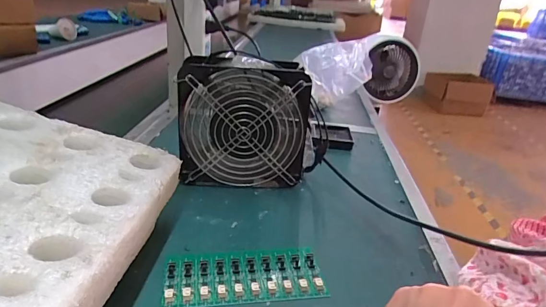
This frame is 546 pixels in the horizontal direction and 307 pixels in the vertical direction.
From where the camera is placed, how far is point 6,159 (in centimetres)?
28.8

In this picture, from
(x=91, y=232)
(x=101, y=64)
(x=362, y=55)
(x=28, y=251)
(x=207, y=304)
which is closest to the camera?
(x=28, y=251)

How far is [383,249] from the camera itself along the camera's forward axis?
38.9cm

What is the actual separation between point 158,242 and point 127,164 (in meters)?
0.082

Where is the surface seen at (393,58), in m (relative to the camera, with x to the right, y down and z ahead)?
(0.439, -0.346, 1.382)

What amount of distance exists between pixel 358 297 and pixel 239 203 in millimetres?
174

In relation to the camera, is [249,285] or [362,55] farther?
[362,55]

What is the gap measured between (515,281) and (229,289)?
216mm

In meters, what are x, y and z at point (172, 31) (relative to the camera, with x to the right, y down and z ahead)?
(-0.153, -0.187, 0.580)

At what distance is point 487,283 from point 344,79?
0.528 meters

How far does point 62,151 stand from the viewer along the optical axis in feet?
1.059

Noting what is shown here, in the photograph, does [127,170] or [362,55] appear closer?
[127,170]

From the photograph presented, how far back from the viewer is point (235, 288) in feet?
1.033

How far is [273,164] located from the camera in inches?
18.14

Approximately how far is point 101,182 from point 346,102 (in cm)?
64.9

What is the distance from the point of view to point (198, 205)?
429 millimetres

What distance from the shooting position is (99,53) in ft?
3.376

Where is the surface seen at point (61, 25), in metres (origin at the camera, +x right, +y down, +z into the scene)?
(-0.679, -0.411, 1.213)

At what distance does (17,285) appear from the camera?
0.608 ft

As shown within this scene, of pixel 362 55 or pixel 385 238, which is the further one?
pixel 362 55

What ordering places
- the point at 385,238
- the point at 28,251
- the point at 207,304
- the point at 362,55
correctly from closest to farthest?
the point at 28,251 < the point at 207,304 < the point at 385,238 < the point at 362,55

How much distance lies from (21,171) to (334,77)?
0.583 meters

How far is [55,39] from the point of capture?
3.976 ft
